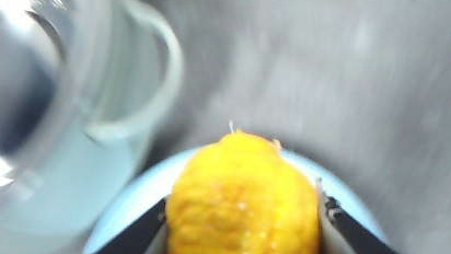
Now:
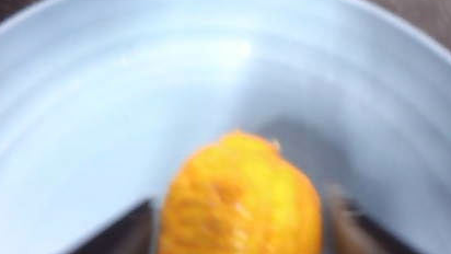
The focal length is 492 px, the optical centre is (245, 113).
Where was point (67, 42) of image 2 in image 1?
hidden
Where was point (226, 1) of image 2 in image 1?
hidden
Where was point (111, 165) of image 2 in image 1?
hidden
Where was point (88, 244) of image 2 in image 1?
on the gripper
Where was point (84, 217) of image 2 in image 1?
hidden
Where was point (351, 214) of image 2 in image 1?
on the gripper
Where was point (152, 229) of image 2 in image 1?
on the gripper
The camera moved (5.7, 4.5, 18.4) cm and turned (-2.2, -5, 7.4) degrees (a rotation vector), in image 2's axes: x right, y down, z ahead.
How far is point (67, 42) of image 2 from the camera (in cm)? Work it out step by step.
Match in image 1: hidden, so can't triangulate
Depth ≈ 15.0 cm
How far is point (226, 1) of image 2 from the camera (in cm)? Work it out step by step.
Match in image 1: hidden, so can't triangulate
Depth ≈ 14.3 cm
